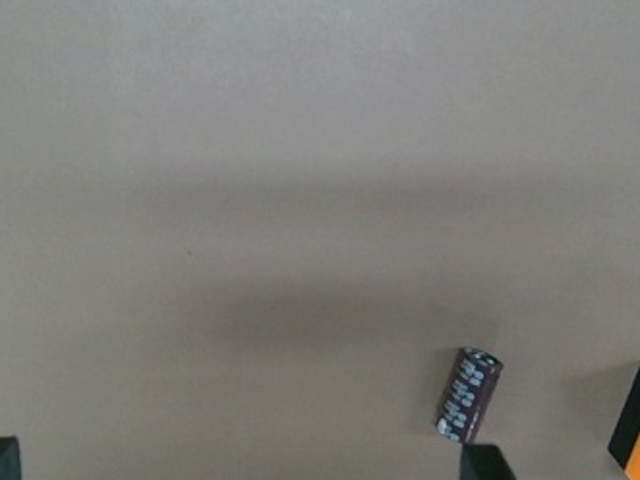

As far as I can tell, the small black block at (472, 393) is 53 cm from the camera.
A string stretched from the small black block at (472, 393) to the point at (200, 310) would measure 20 cm.
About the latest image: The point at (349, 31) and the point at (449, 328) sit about 22 cm from each other.
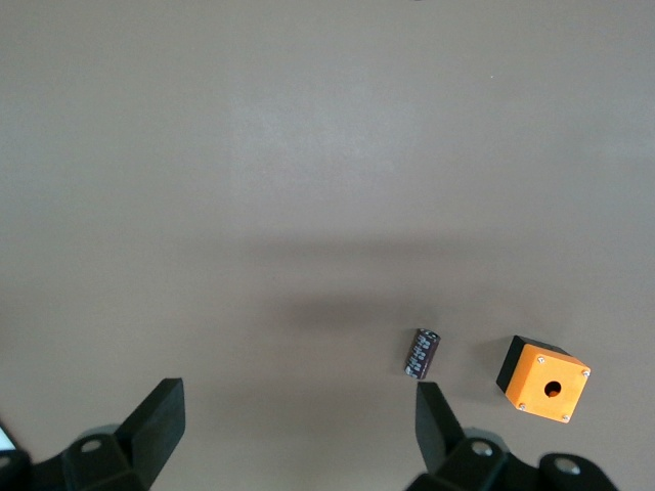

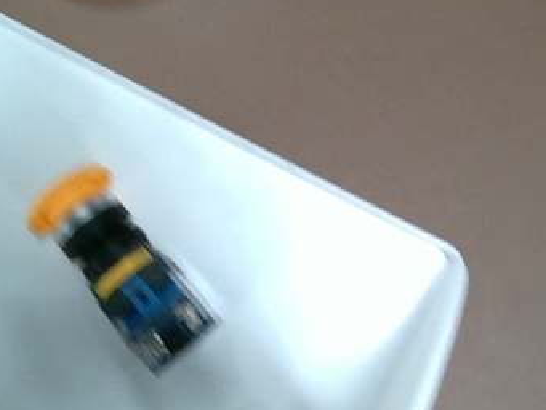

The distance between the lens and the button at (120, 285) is 22 cm.
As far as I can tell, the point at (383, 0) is 49 cm from the camera.
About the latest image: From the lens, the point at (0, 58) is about 27 cm away.
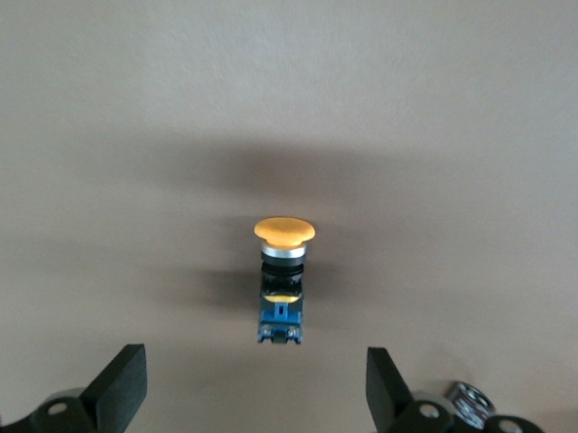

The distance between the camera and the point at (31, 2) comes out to 22 cm.
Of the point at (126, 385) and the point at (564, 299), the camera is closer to the point at (126, 385).
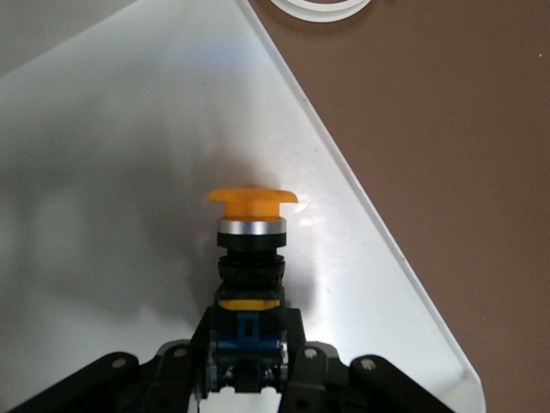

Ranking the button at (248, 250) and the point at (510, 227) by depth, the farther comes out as the point at (510, 227).
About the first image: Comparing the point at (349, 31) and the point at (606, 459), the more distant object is the point at (606, 459).
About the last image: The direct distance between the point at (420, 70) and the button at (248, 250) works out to 36 cm.
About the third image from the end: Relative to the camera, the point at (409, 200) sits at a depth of 47 cm.
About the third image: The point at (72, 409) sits 26 cm from the camera.
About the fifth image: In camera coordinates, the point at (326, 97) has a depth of 37 cm.
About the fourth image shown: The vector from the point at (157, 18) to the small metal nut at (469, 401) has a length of 34 cm.
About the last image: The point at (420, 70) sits 38 cm from the camera.
